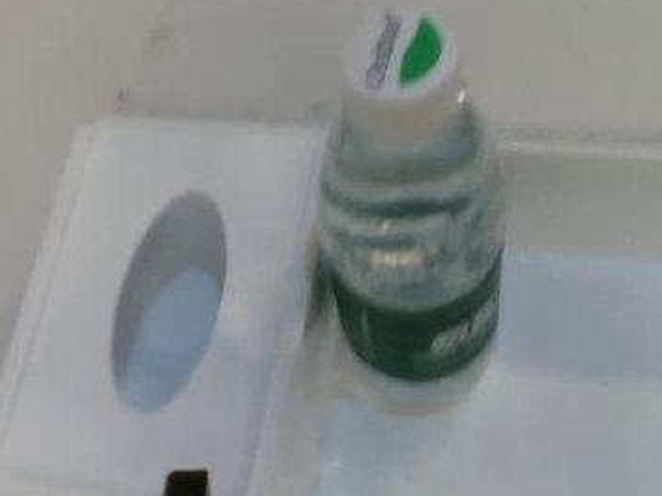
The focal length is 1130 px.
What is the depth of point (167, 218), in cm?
44.2
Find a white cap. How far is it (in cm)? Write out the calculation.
Pixel: (404, 88)
Edges: (402, 10), (402, 145)
Span in the image = 145 - 10 = 135 px
Physical span ≈ 3.6 cm
Distance = focal length * physical span / span in the image = 1130 * 3.6 / 135 = 30.1 cm
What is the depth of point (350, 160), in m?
0.330
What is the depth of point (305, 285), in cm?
40.6
